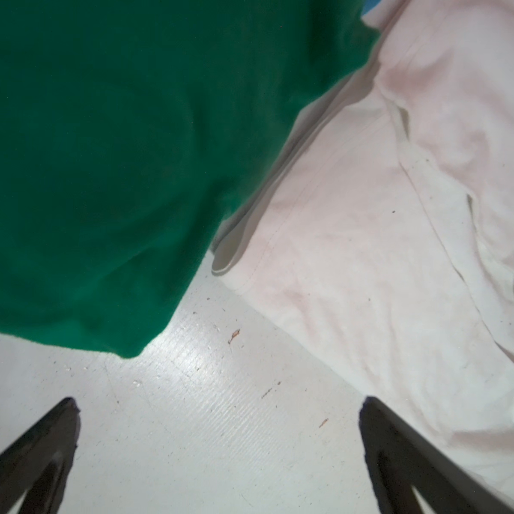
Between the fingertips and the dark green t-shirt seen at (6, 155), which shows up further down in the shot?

the fingertips

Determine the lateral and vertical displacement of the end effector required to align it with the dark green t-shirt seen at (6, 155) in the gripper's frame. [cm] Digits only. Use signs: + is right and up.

-5.9, 7.4

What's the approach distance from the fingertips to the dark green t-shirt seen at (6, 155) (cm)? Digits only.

2.4

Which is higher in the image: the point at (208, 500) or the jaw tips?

the jaw tips

